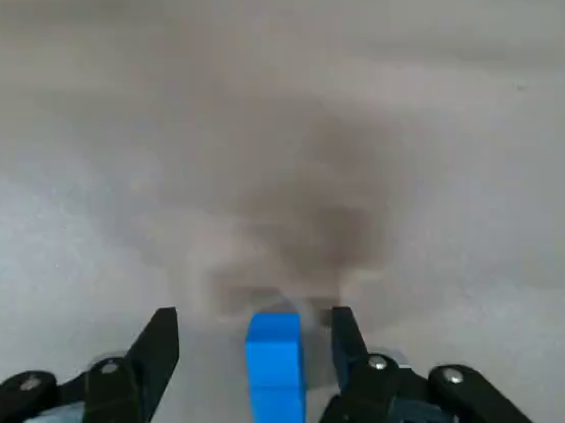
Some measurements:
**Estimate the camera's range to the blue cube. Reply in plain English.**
About 0.137 m.

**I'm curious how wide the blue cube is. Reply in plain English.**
Approximately 0.020 m.

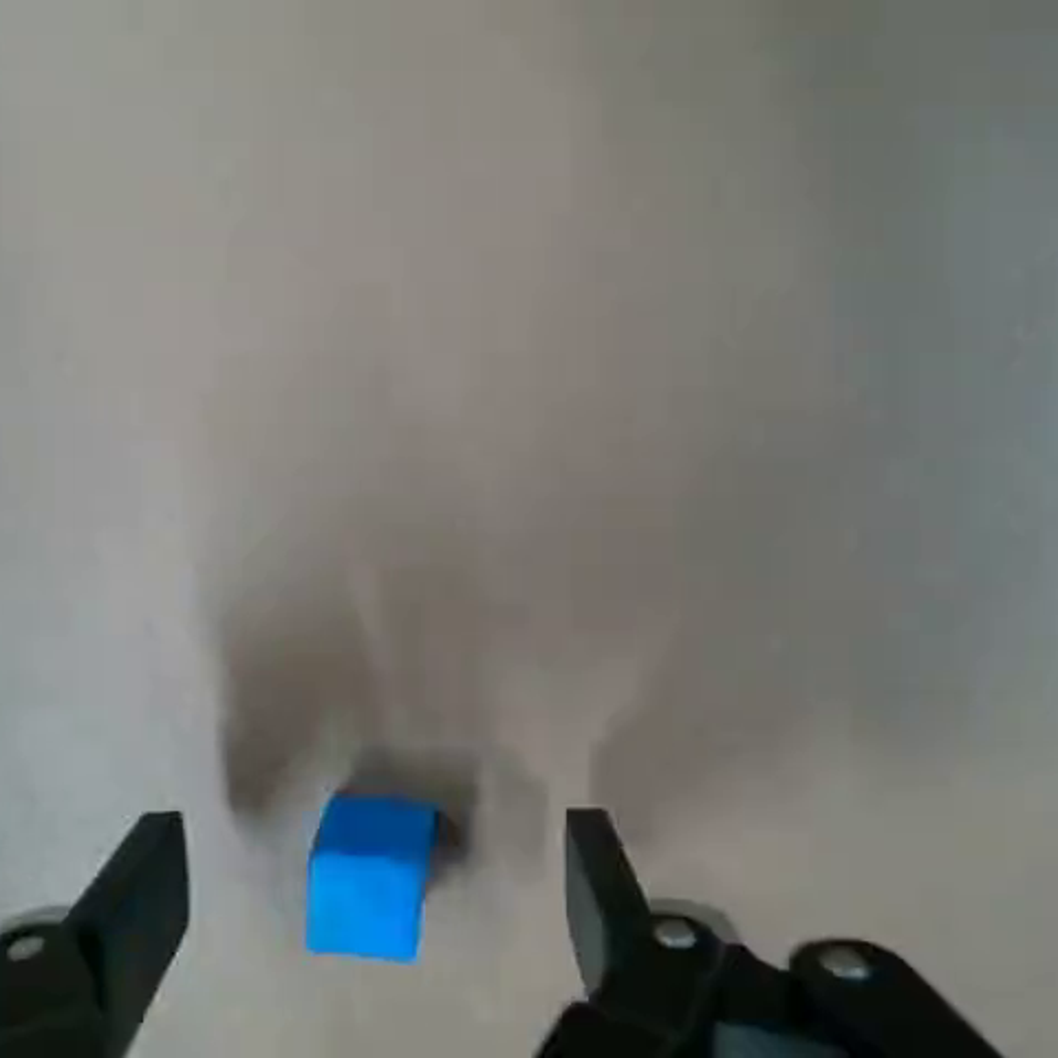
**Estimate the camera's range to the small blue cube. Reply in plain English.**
About 0.136 m.

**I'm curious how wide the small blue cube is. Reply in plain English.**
Approximately 0.020 m.

